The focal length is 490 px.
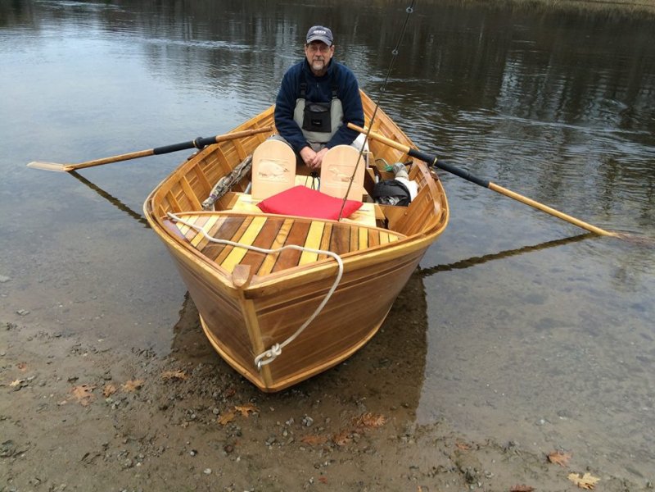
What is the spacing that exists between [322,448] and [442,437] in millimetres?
926

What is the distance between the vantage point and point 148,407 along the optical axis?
3.73m

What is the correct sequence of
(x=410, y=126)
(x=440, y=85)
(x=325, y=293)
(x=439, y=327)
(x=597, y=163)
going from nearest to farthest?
(x=325, y=293) → (x=439, y=327) → (x=597, y=163) → (x=410, y=126) → (x=440, y=85)

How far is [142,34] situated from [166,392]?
21.3 m

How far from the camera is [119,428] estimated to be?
355 cm

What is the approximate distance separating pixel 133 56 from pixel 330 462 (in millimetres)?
17257

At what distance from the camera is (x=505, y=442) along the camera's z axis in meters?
3.66

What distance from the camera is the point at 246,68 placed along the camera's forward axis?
16406 millimetres

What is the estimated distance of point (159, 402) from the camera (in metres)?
3.79

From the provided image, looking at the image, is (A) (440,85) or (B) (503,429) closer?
(B) (503,429)

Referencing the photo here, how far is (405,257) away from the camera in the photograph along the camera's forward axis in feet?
12.4

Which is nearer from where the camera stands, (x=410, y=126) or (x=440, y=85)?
(x=410, y=126)

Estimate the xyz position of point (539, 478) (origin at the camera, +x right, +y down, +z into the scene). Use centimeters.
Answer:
(147, 161, 338)

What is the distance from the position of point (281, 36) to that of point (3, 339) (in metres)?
21.2

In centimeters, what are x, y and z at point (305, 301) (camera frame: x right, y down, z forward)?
(-14, 36, 318)

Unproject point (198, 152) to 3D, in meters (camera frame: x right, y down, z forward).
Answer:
(-1.57, -1.13, 5.93)

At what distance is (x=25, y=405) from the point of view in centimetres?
368

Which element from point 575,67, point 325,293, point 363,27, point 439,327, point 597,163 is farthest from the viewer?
point 363,27

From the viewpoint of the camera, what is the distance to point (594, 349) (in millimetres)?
4723

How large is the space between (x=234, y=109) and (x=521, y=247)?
8214 mm

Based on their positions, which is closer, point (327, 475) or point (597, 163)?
point (327, 475)

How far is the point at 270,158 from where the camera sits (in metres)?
5.27

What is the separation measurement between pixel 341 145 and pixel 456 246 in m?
2.38
